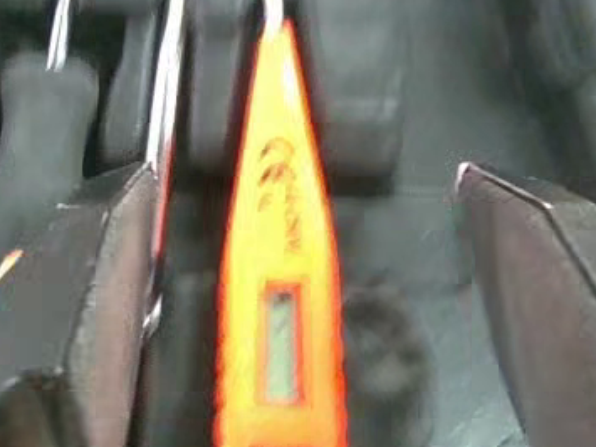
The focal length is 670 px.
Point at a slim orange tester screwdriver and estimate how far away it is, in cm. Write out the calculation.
Pixel: (282, 251)
Opposite edges: (224, 241), (334, 241)
Apparent size = 334 − 224 = 110 px
Actual size ≈ 1.8 cm
Distance = focal length × actual size / apparent size = 670 × 1.8 / 110 = 11.0 cm
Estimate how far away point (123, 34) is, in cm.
13.7
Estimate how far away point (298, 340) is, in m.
0.097
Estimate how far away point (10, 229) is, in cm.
10.8
